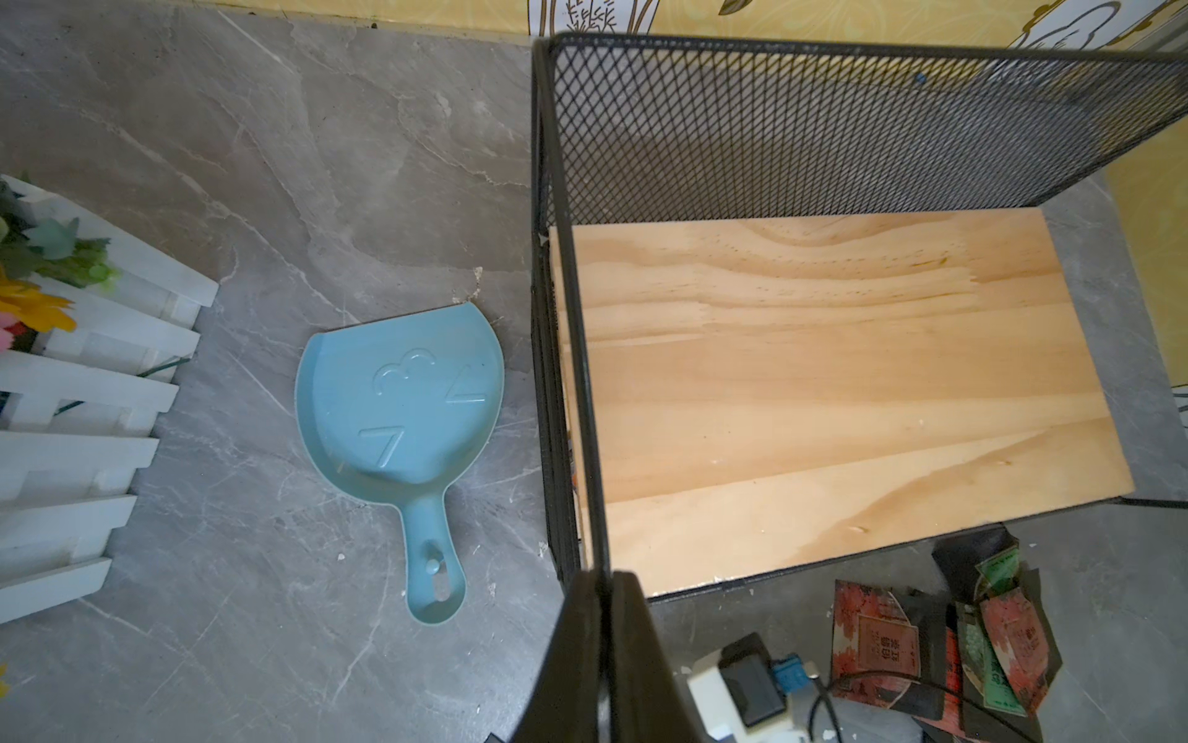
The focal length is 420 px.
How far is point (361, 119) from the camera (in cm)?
35.0
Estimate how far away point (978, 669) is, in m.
0.340
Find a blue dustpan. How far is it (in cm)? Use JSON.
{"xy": [402, 380], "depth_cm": 31.6}
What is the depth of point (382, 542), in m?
0.296
